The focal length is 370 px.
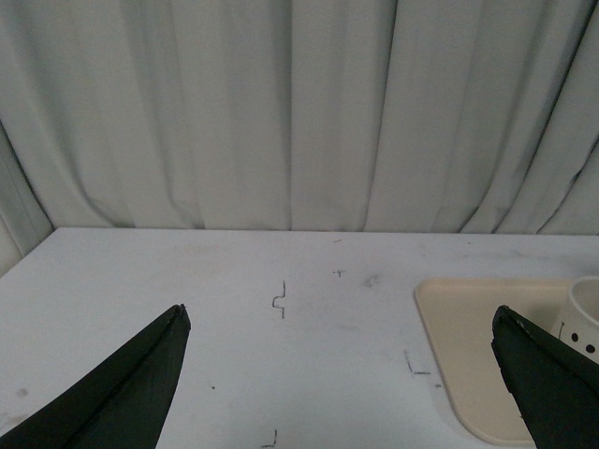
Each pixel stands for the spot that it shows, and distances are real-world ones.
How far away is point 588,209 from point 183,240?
2.108ft

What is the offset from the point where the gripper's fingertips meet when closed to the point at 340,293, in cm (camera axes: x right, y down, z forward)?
(4.5, 6.2, 39.2)

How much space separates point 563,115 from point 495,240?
0.21 m

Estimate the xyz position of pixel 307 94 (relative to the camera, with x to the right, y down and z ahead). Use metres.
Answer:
(0.010, -0.172, 0.473)

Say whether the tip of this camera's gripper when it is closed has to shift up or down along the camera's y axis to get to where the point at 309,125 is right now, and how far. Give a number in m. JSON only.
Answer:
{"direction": "up", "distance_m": 0.161}

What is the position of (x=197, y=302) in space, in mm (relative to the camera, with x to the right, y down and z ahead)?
(-131, 93, 479)

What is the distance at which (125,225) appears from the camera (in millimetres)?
636

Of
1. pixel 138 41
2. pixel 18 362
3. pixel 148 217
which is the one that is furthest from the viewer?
pixel 148 217

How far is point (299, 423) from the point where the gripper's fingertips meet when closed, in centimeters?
28.2

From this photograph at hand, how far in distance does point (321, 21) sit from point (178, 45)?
17.1 cm

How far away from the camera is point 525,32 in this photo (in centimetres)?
43.9

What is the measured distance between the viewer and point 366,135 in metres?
0.51

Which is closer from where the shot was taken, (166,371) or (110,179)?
(166,371)

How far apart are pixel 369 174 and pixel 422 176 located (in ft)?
0.26

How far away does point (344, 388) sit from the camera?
369 mm

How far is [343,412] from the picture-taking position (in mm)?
346

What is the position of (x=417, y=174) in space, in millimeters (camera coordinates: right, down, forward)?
(174, -82, 548)

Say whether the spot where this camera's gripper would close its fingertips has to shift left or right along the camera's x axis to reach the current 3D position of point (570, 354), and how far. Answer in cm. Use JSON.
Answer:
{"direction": "right", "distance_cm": 4.9}

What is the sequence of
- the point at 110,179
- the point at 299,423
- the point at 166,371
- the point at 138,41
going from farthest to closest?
the point at 110,179 → the point at 138,41 → the point at 299,423 → the point at 166,371

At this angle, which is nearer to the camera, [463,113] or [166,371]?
[166,371]

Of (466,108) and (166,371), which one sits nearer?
(166,371)

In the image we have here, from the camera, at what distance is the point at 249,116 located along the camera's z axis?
1.622 ft

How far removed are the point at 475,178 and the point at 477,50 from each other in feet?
0.60

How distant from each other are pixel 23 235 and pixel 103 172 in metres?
0.15

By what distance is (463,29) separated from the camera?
43.0 cm

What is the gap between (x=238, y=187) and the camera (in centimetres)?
56.5

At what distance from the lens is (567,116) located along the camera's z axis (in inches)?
18.96
